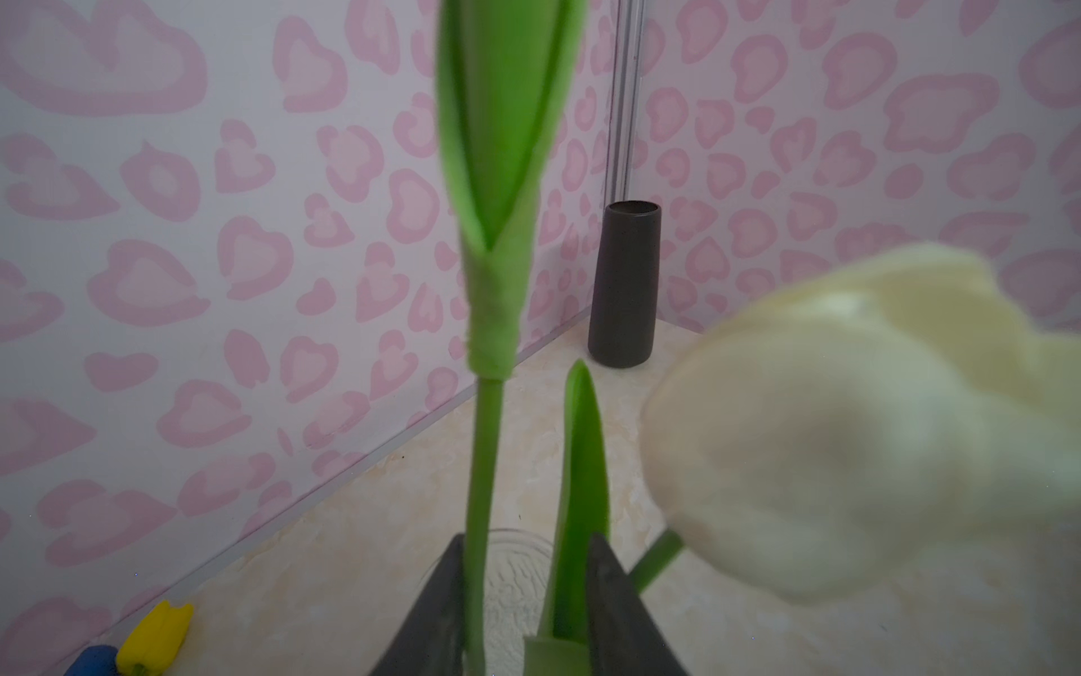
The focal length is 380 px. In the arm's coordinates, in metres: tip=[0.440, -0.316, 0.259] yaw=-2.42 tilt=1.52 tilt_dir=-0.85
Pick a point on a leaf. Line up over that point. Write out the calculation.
Leaf: at (582, 467)
Where the gripper would land: (522, 556)
Offset right in the picture ≈ 0.016 m
Offset up in the picture ≈ 0.012 m
Picture right, in the arm's axes = (cos(yaw), sin(yaw)) = (cos(-2.42), sin(-2.42)) = (-0.751, -0.661)
Picture up, in the arm's axes = (-sin(yaw), cos(yaw)) = (0.661, -0.751)
Move = offset right · picture right + offset up · picture up = 0.016 · (-0.751, -0.661) + 0.012 · (0.661, -0.751) = (-0.004, -0.020) m
New position = tip + move = (0.440, -0.316) + (-0.004, -0.020) = (0.436, -0.336) m
Length of the move = √((-0.004)² + (-0.020)²) = 0.02040 m
Already lined up (within 0.02 m)? 0.02040 ≥ 0.02, so no
